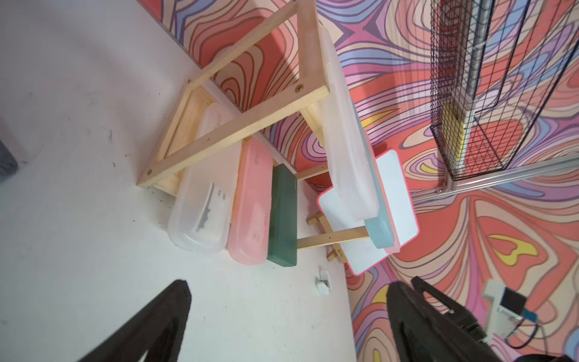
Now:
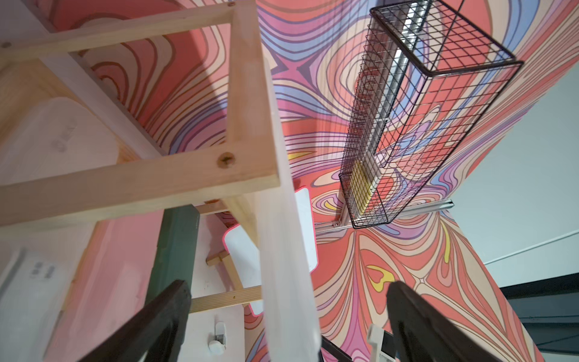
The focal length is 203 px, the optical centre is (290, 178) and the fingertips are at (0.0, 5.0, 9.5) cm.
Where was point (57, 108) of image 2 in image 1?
[212, 108]
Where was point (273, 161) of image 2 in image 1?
[324, 82]
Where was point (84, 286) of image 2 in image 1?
[238, 211]
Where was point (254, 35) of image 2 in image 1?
[311, 11]
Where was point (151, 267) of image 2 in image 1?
[270, 209]
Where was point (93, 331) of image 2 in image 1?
[246, 237]
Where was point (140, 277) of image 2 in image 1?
[264, 213]
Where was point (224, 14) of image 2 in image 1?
[292, 8]
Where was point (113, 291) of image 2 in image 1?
[252, 217]
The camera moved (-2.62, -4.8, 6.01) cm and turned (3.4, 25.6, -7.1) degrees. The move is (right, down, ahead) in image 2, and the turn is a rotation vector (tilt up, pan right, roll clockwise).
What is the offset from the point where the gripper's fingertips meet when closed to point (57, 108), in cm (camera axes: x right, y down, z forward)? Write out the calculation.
Same point in image 1: (212, 108)
Lens distortion: small
Without the rotation = (212, 108) rotated by (-3.4, -25.6, 7.1) degrees = (93, 82)
Parallax in x = 93 - 57 = 36 px
Pixels from centre = 93 - 290 = -197 px
Depth = (focal length * move right - pixels from centre * move ahead) / parallax = (203 * (-2.62) - (-197) * 6.01) / 36 = (-531.86 - (-1183.97)) / 36 = 652.11 / 36 = 18.1 cm
Right of the camera ~ -20.9 cm
Down from the camera ~ -5.8 cm
From the fingertips = (right, down, depth) - fingertips = (-20.9, -5.8, 18.1) - (0.0, 5.0, 9.5) = (-20.9, -10.8, 8.6) cm
If I closed now, would that point be between the fingertips? no
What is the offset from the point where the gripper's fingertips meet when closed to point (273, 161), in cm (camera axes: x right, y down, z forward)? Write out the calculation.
Same point in image 1: (324, 82)
Lens distortion: small, but non-square pixels can throw off triangulation
Depth ~ 7.6 cm
Right of the camera = (x - centre x) * depth / focal length = (273 - 290) * 7.6 / 203 = -0.6 cm
Down from the camera = (y - centre y) * depth / focal length = (161 - 178) * 7.6 / 203 = -0.6 cm
From the fingertips = (right, down, depth) - fingertips = (-0.6, -0.6, 7.6) - (0.0, 5.0, 9.5) = (-0.6, -5.6, -1.9) cm
If I closed now, would that point be between the fingertips? no
